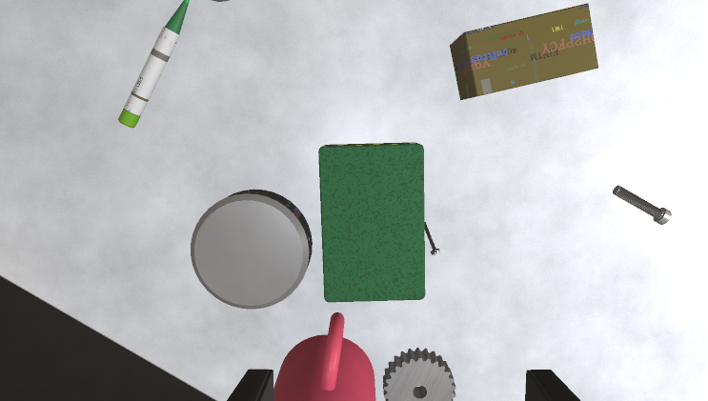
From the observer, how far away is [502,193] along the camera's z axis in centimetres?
40.8

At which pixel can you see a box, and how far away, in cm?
[524,51], 33.7 cm

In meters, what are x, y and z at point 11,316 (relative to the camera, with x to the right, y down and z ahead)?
(-0.869, 0.296, 1.379)

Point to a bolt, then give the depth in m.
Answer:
(431, 241), 0.410 m

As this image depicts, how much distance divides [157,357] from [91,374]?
114.6cm

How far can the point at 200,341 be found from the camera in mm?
428

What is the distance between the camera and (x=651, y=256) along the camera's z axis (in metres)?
0.413

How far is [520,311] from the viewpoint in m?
0.421

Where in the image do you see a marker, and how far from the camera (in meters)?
[153, 67], 0.387 meters

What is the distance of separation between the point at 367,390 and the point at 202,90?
24.8cm

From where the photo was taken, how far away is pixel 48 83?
402 mm

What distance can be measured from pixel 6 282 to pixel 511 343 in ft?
4.519

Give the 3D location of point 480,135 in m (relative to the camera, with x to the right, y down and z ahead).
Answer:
(0.096, -0.049, 0.402)

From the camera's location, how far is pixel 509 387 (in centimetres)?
43.0

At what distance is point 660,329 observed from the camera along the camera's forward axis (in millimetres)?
421

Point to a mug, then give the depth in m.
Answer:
[325, 390], 0.336 m

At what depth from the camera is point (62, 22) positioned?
1.298 feet

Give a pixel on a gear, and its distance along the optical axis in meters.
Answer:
(421,396), 0.415 meters

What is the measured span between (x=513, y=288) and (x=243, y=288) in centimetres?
20.8

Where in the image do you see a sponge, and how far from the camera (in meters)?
(373, 221), 0.378 meters
